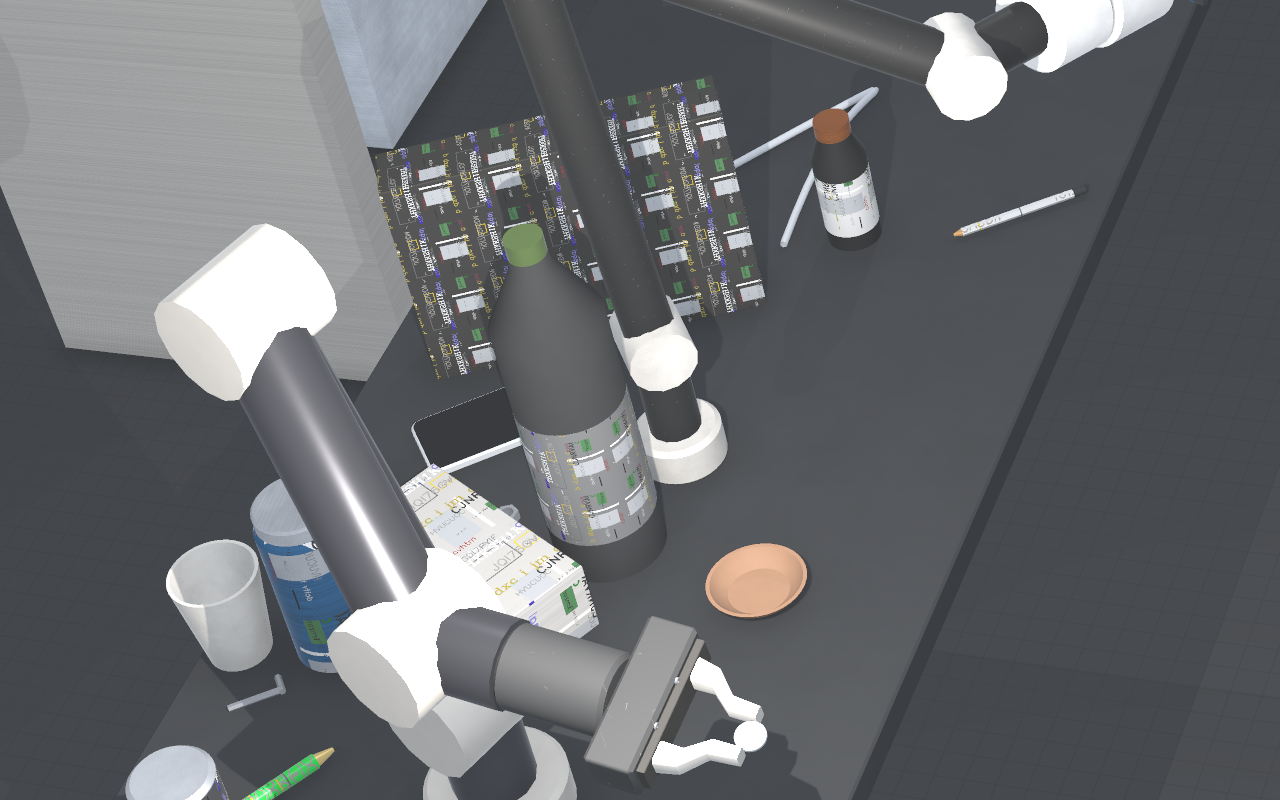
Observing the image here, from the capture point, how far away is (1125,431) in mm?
3983

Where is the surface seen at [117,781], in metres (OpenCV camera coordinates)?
(-0.539, 0.394, 3.901)

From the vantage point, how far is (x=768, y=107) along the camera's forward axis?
3301 millimetres

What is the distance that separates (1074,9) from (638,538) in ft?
1.734

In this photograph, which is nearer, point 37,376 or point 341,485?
point 341,485

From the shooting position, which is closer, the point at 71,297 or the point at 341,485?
the point at 341,485

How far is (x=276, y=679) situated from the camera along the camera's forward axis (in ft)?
9.463

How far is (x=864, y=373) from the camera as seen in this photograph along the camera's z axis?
9.892ft

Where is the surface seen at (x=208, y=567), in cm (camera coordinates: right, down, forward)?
(-33.2, 12.9, 290.8)

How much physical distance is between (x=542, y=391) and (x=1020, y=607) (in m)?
1.169

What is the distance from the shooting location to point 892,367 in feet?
9.887

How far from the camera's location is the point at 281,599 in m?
2.839

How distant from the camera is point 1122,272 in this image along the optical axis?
4.173 m

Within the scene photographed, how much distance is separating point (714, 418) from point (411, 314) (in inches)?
13.83

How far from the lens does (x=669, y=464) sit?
2944 mm

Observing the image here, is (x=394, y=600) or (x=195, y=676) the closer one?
(x=394, y=600)

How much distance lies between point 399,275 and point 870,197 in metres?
1.181
